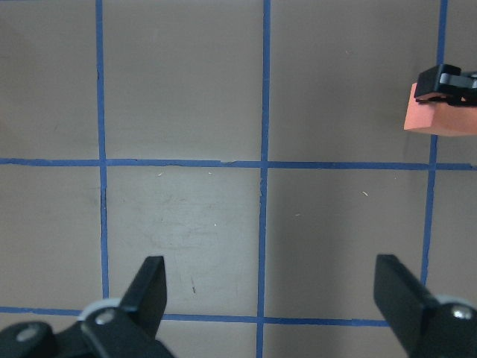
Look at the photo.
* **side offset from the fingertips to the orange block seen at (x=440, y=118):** right by 19 centimeters
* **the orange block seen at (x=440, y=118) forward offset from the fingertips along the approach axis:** 24 centimeters
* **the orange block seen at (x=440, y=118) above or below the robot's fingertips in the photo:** above
